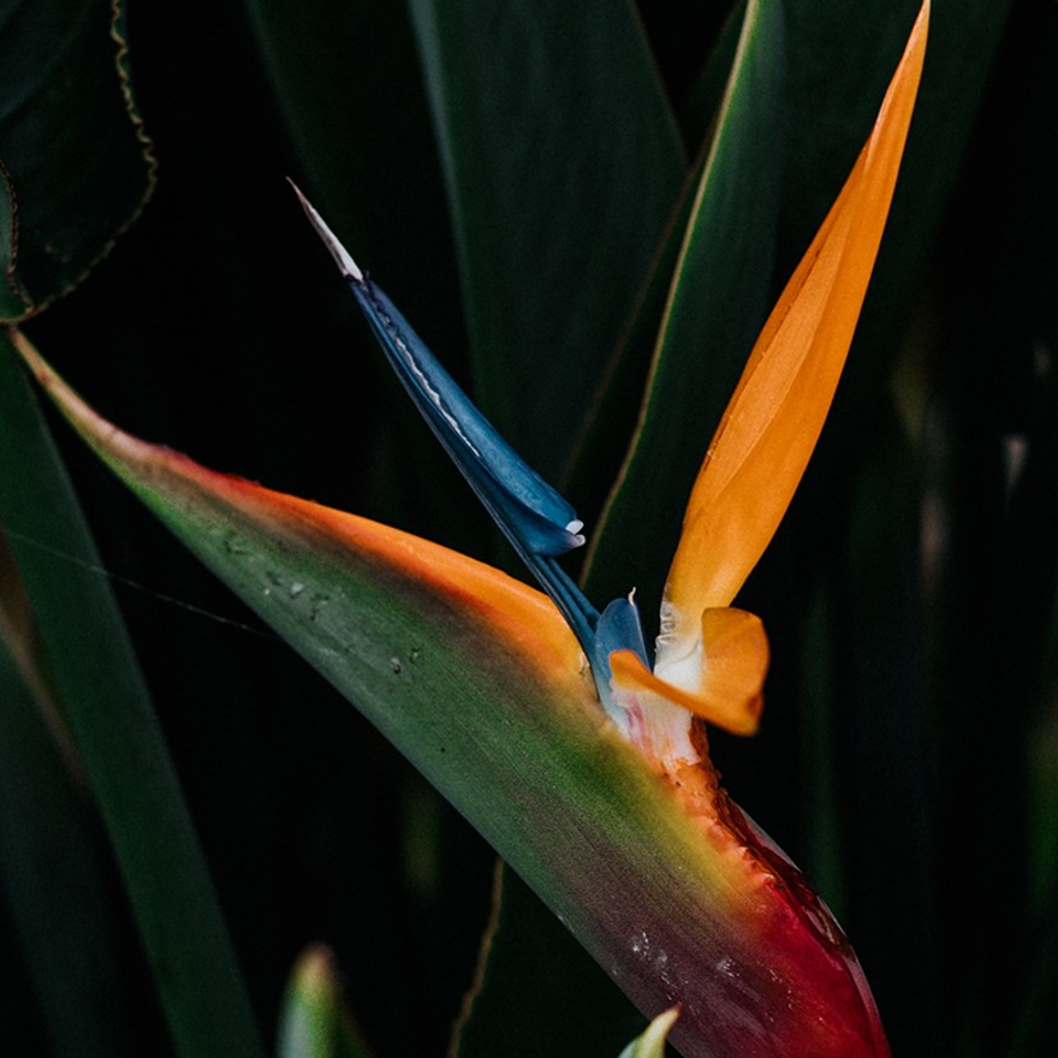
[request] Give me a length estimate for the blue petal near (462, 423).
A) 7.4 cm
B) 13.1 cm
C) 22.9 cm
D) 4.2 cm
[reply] A) 7.4 cm
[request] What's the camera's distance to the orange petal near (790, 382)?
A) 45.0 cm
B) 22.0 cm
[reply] A) 45.0 cm
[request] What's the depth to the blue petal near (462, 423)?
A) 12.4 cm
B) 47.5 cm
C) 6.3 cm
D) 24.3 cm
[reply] B) 47.5 cm
